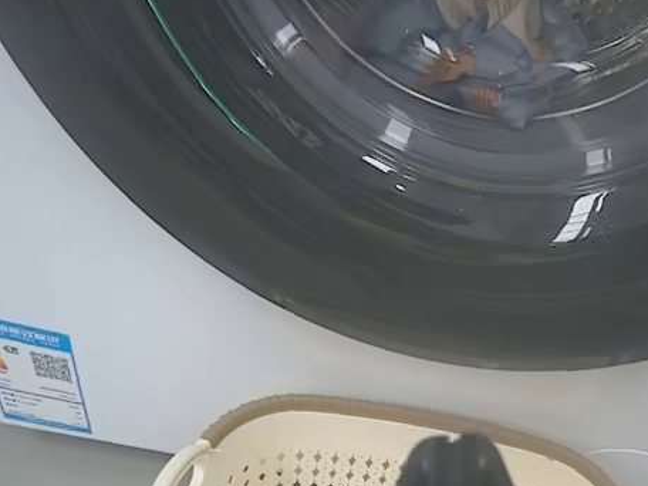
am i right that the point at [601, 256] is further from camera than the clothes seen at [476, 26] -> No
Determine the distance from the point at [233, 385] to the clothes seen at [476, 26]. -> Around 0.281m
The point at [101, 456]: how much farther than the point at [233, 385]? -> Around 0.079m
Which of these is closer to the viewer: the point at [165, 442] or the point at [466, 20]? -> The point at [466, 20]
What's the distance from my viewpoint to the point at [414, 326]? -> Around 0.367m
the camera and the point at [567, 429] more than 0.66m apart? -> No
How far from the point at [165, 442] is the point at [466, 20]? -> Around 0.367m
